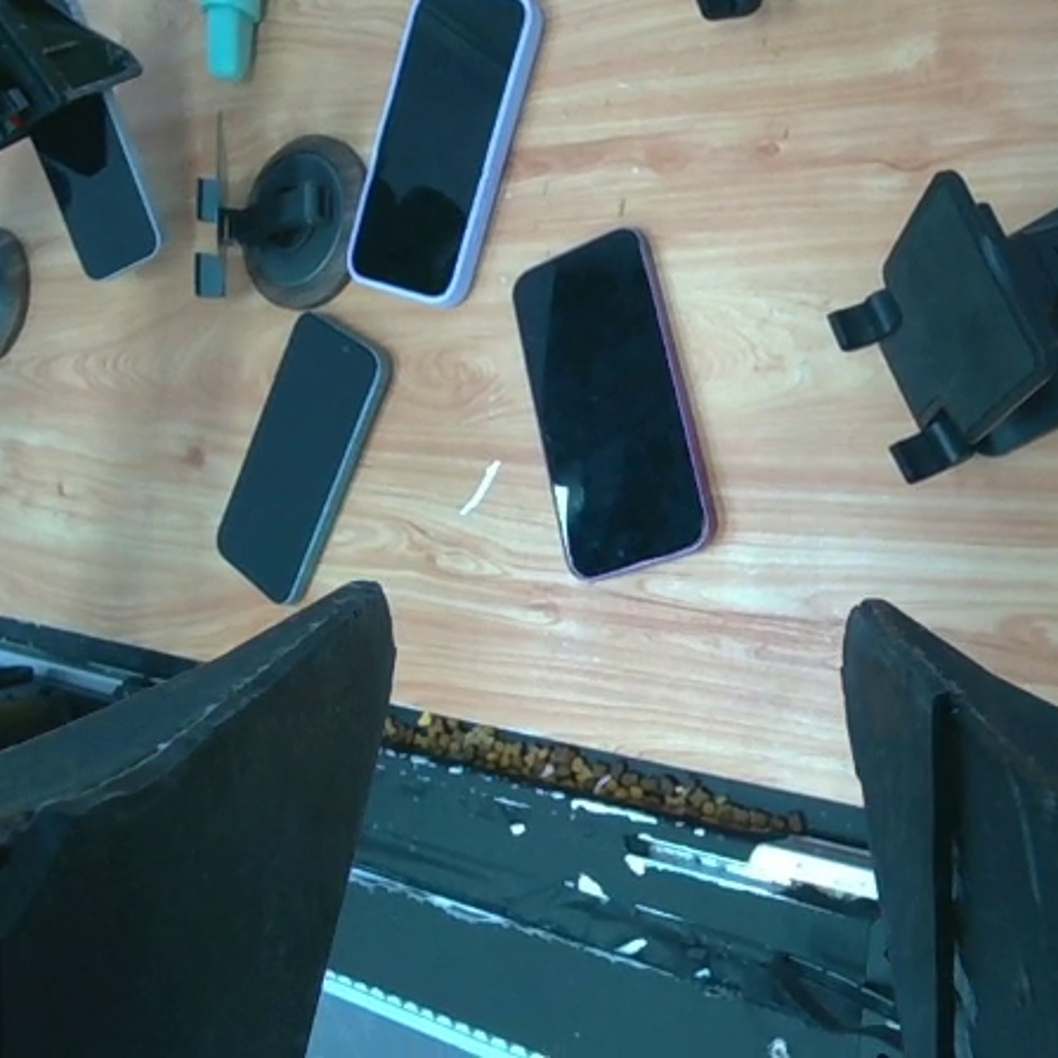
Quick one: in the image, is the phone stand at (1028,324) right of the black phone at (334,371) or left of it?
right

Is the phone stand at (1028,324) a place that the black phone reaches by moving closer to the camera or farther from the camera?
closer

